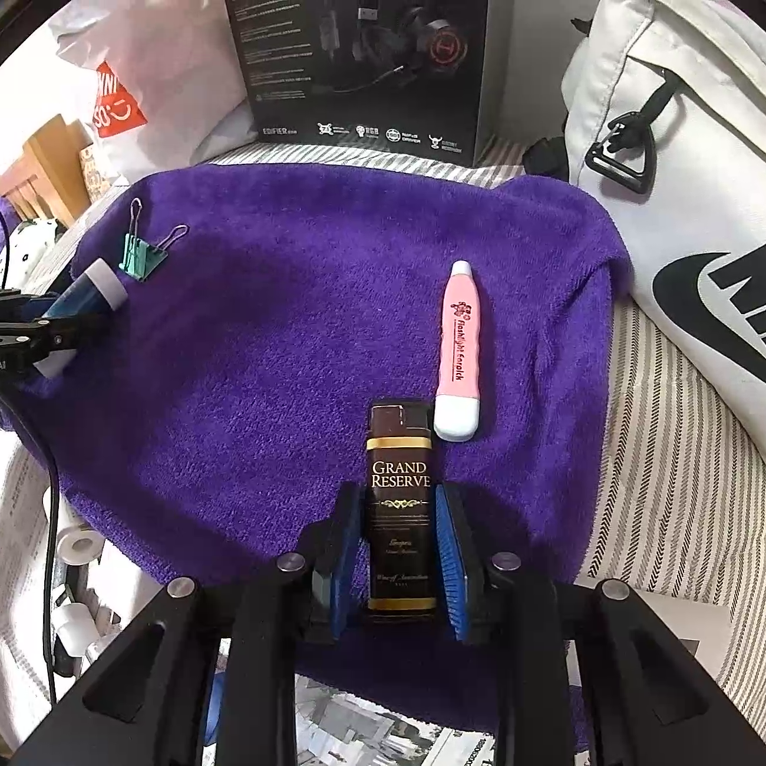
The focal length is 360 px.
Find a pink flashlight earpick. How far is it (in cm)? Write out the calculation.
Position in the image: (459, 348)
Opposite edges: (440, 351), (479, 351)
Size in pixels = 479 - 440 = 39 px
Physical size: about 1.5 cm
Depth = focal length * physical size / size in pixels = 360 * 1.5 / 39 = 13.8 cm
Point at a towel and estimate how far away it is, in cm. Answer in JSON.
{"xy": [303, 354], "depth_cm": 15.4}
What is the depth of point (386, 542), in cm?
11.0
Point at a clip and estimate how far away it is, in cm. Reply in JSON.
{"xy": [141, 254], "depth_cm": 17.6}
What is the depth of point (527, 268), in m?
0.16
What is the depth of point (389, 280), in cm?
17.0
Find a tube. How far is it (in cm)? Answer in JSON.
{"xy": [96, 289], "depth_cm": 15.0}
